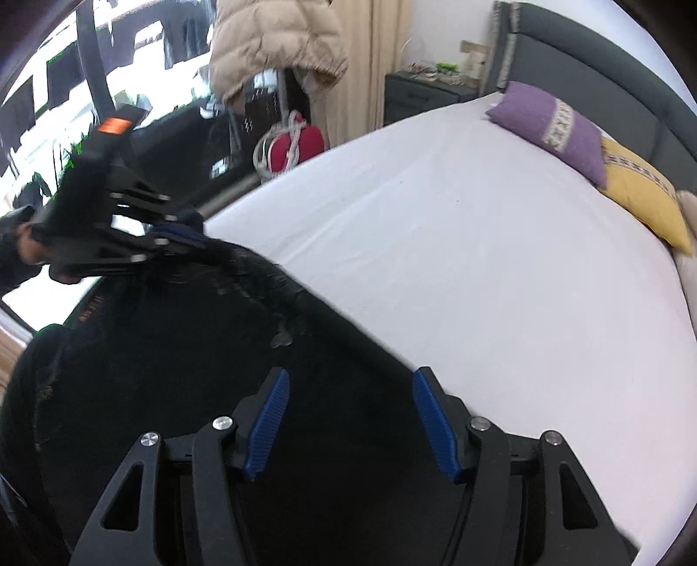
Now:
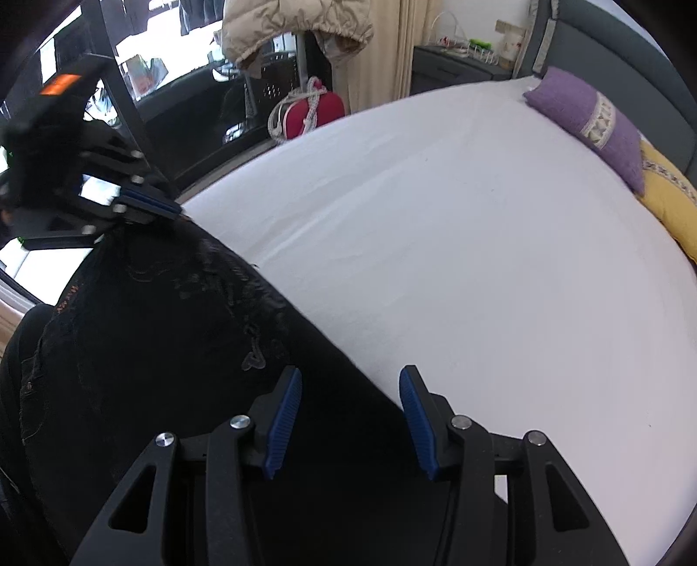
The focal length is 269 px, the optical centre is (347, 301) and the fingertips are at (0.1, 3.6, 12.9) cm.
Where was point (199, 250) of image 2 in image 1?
[232, 258]
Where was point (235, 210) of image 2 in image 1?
[248, 231]
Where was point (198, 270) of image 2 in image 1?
[231, 274]
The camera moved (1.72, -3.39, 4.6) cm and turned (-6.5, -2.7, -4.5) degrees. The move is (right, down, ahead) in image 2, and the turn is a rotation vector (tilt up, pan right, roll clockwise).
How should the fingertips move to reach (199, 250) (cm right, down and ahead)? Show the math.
Match in image 1: (232, 258)
Lens distortion: too large to triangulate
Depth: about 19.8 cm
Right of the camera: about -12.4 cm
Down from the camera: about -4.3 cm
Offset = (right, down, depth) - fingertips = (-12.4, -4.3, 19.8) - (0.1, 3.6, 12.9) = (-12.5, -7.9, 6.9) cm
Is that point where the fingertips would close? no
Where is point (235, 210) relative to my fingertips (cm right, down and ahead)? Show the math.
Match in image 1: (248, 231)
Lens distortion: too large to triangulate
Depth: about 23.2 cm
Right of the camera: about -10.7 cm
Down from the camera: about -8.7 cm
Offset = (right, down, depth) - fingertips = (-10.7, -8.7, 23.2) - (0.1, 3.6, 12.9) = (-10.8, -12.3, 10.3) cm
Is that point where the fingertips would close? no
